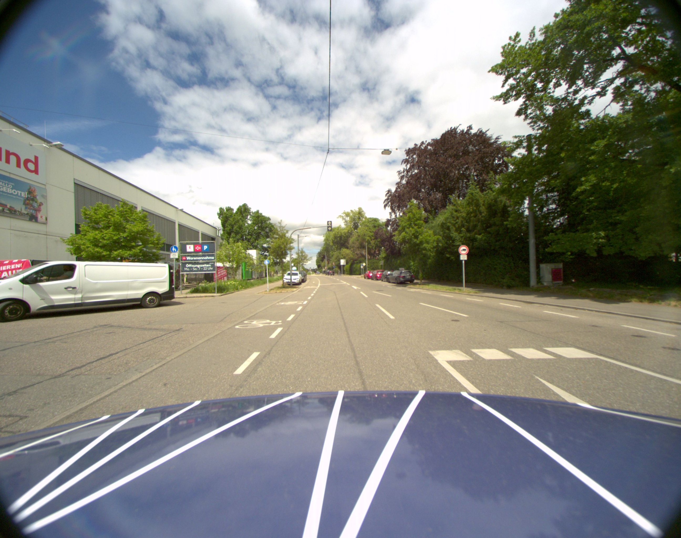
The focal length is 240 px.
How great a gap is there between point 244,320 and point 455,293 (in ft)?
41.3

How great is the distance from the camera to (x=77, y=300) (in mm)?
8369

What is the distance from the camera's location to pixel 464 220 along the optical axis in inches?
723

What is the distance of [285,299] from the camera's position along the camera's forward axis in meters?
14.8

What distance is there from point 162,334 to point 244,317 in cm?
264

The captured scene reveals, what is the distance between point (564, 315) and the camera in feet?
26.6

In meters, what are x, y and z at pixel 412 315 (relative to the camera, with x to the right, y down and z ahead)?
(2.47, 1.54, 8.39)

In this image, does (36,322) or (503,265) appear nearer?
(36,322)

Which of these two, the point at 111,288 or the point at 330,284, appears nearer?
the point at 111,288

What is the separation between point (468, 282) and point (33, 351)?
2209cm

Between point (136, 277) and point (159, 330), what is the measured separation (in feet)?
14.0

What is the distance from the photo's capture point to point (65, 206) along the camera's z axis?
18544mm

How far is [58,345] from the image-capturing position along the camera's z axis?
5.54 metres

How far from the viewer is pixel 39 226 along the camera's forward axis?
1676 centimetres

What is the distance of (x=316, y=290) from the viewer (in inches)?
794

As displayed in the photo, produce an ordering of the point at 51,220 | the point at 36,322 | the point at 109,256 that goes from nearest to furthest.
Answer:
the point at 36,322
the point at 109,256
the point at 51,220

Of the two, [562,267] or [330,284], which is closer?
[562,267]

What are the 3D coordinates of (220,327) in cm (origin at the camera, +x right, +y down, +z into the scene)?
(-380, 174, 750)

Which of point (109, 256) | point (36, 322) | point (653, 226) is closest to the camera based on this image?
point (36, 322)

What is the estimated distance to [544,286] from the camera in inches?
569

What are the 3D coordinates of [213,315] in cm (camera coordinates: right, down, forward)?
(-500, 173, 935)

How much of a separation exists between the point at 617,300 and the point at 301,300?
14.0 metres

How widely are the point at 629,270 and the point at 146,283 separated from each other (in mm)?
26314
